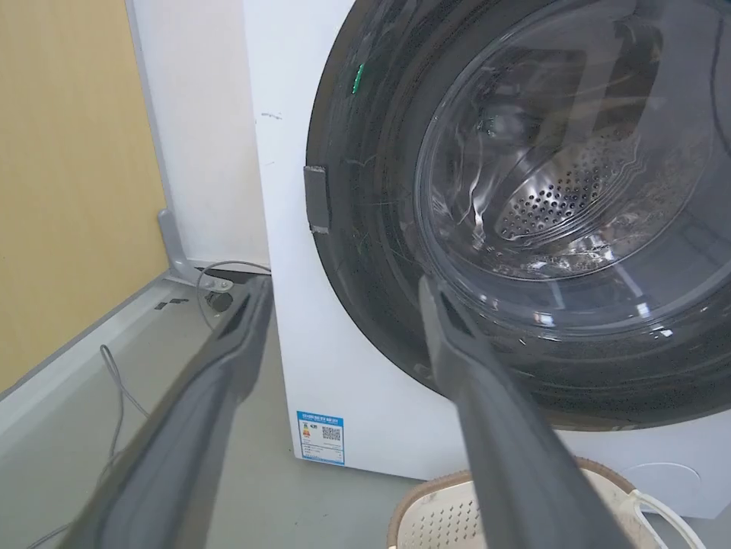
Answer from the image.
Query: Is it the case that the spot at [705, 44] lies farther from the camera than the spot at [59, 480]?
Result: No.
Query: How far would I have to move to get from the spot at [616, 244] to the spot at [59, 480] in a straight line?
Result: The vector from the spot at [616, 244] to the spot at [59, 480] has a length of 89 cm.
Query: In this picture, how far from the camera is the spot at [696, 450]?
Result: Judging by eye, the spot at [696, 450] is 45 cm from the camera.
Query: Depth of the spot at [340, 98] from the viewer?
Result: The estimated depth of the spot at [340, 98] from the camera is 30 cm.
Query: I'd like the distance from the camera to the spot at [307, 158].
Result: The depth of the spot at [307, 158] is 33 cm.
